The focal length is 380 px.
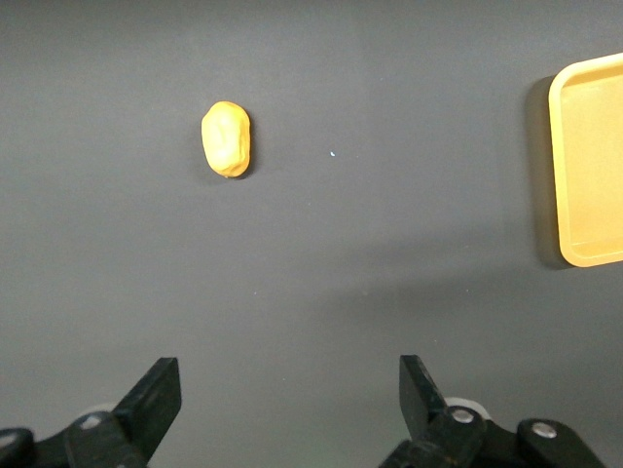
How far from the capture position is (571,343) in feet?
1.832

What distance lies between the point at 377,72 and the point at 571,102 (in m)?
0.258

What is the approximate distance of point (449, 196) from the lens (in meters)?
0.518

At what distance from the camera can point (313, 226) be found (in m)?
0.529

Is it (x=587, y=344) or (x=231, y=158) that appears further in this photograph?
(x=587, y=344)

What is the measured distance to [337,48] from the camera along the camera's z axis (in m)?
0.483

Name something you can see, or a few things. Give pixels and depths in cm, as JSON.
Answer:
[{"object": "potato", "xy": [225, 140], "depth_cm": 46.2}]

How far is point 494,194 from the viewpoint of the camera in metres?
0.517

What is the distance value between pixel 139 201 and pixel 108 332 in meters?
0.208

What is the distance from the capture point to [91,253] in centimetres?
54.0

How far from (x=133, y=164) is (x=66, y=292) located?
0.716 ft

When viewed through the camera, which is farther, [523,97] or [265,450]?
[265,450]

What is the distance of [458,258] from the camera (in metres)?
0.535

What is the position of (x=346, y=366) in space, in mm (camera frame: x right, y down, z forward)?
(48, 193, 569)

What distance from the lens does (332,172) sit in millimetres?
514

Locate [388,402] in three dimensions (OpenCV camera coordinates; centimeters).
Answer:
(11.5, 25.3, 58.0)

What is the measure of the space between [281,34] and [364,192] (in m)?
0.230
